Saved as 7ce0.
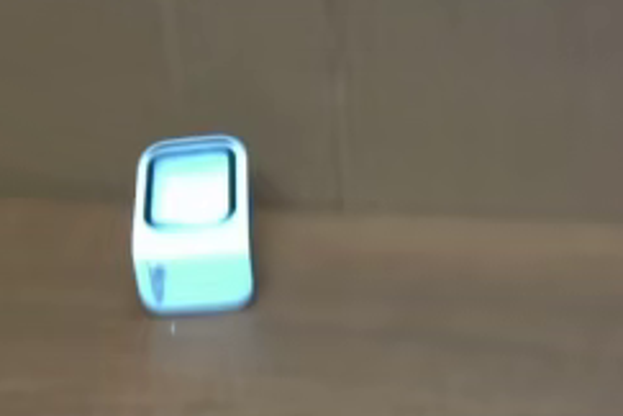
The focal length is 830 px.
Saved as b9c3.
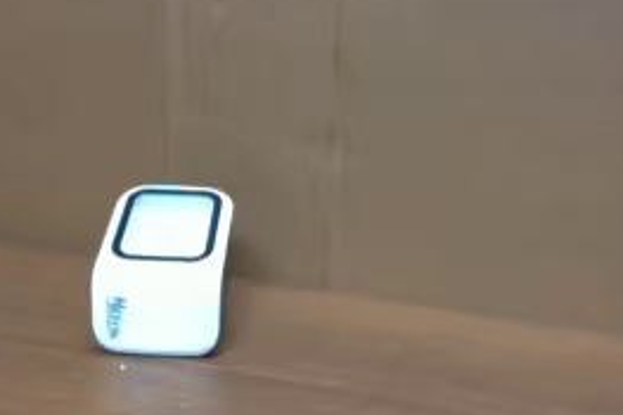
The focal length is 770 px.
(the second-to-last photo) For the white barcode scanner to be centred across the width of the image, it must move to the right.
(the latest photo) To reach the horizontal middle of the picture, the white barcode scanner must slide right.
